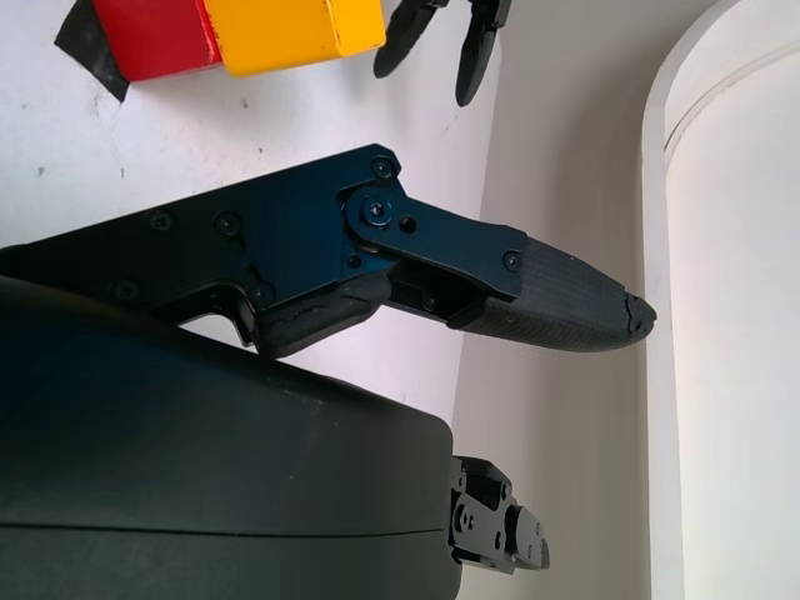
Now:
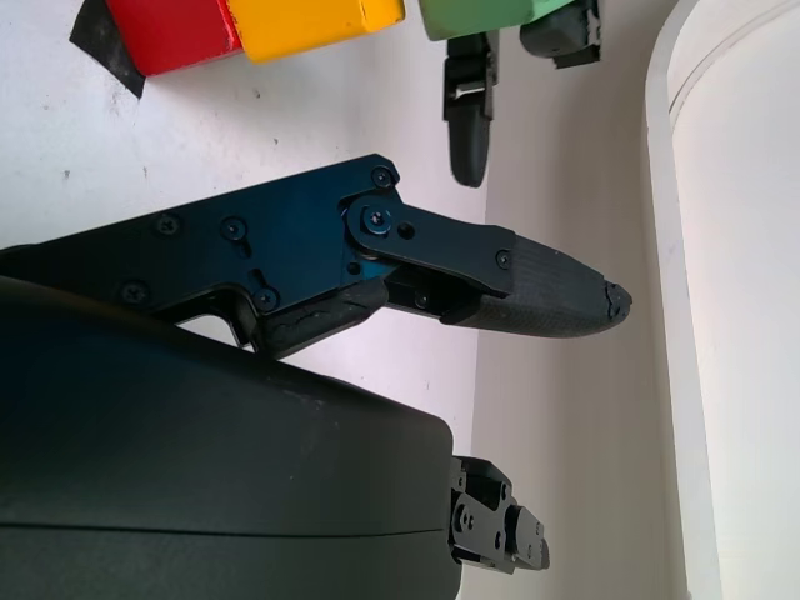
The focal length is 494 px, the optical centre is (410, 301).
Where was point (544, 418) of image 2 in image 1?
[522, 438]
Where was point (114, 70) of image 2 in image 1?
[98, 74]
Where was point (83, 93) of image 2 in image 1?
[64, 94]
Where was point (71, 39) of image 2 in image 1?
[56, 42]
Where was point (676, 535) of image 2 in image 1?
[643, 565]
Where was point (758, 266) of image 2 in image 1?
[742, 302]
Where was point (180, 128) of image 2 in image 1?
[162, 133]
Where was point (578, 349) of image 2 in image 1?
[560, 372]
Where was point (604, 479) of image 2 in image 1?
[577, 504]
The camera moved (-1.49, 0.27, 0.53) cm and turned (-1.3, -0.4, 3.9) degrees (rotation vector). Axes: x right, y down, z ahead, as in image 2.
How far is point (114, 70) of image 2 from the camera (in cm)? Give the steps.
Same point in image 1: (98, 74)
Lens distortion: small
Corrected for the turn = (98, 74) rotated by (1.3, 0.4, -3.9) degrees = (84, 83)
Disparity in x = 84 - 114 = -30 px
Pixels from centre = 84 - 410 = -326 px
Depth = (focal length · move right - pixels from centre · move ahead) / disparity = (494 · (-1.49) - (-326) · 0.53) / (-30) = (-736.06 - (-172.78)) / (-30) = -563.28 / (-30) = 18.8 cm
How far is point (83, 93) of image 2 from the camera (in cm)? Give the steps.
Same point in image 1: (64, 94)
Lens distortion: small
Corrected for the turn = (64, 94) rotated by (1.3, 0.4, -3.9) degrees = (52, 106)
Disparity in x = 52 - 83 = -31 px
Pixels from centre = 52 - 410 = -358 px
Depth = (focal length · move right - pixels from centre · move ahead) / disparity = (494 · (-1.49) - (-358) · 0.53) / (-31) = (-736.06 - (-189.74)) / (-31) = -546.32 / (-31) = 17.6 cm
